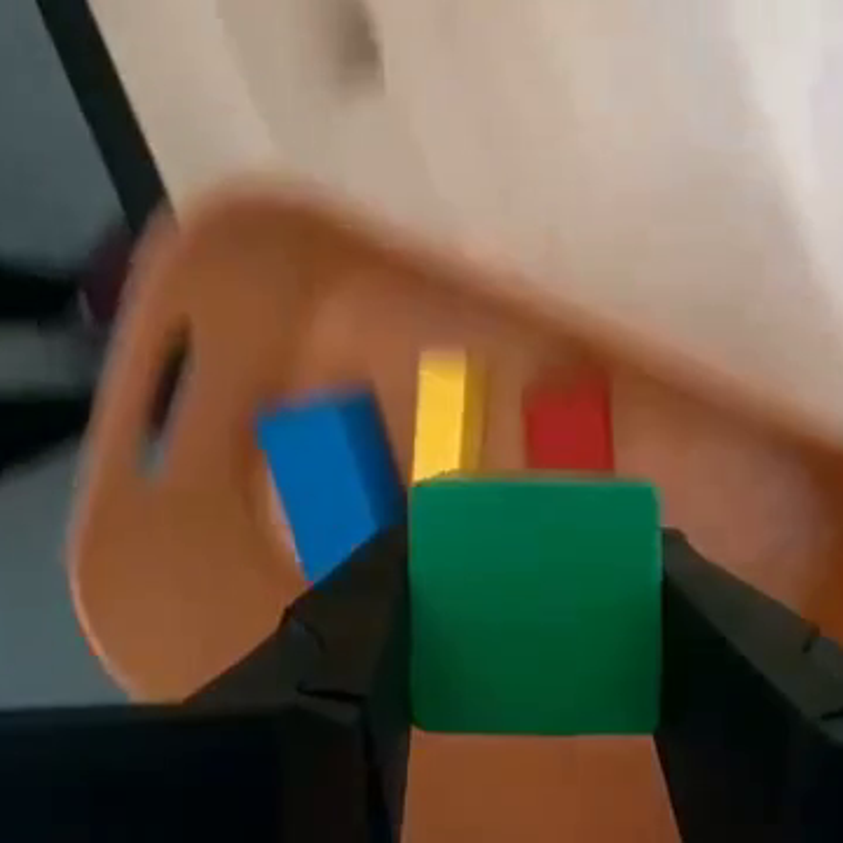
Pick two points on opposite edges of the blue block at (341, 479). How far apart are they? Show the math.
True span: about 3.8 cm
Opposite edges: (281, 500), (394, 462)
Apparent span = sqrt((394 - 281)^2 + (500 - 462)^2) = 119 px
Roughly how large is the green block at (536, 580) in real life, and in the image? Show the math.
True span: about 2.9 cm
Opposite edges: (536, 478), (536, 734)
Apparent span = 734 - 478 = 256 px
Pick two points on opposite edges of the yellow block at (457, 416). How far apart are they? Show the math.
True span: about 2.0 cm
Opposite edges: (418, 414), (481, 418)
Apparent span = sqrt((481 - 418)^2 + (418 - 414)^2) = 63 px
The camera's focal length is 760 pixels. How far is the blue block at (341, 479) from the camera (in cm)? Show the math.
Depth = focal length * true span / apparent span = 760 * 3.8 / 119 = 24.3 cm
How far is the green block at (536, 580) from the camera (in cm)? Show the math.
Depth = focal length * true span / apparent span = 760 * 2.9 / 256 = 8.6 cm
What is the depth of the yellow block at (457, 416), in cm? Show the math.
Depth = focal length * true span / apparent span = 760 * 2.0 / 63 = 24.1 cm
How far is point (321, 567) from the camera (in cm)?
24.2
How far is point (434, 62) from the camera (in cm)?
23.6
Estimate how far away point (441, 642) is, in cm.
8.6
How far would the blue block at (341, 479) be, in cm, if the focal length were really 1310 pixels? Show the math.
Depth = focal length * true span / apparent span = 1310 * 3.8 / 119 = 41.8 cm
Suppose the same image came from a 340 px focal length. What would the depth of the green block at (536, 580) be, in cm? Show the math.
Depth = focal length * true span / apparent span = 340 * 2.9 / 256 = 3.9 cm
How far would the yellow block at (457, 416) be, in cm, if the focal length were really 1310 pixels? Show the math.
Depth = focal length * true span / apparent span = 1310 * 2.0 / 63 = 41.6 cm
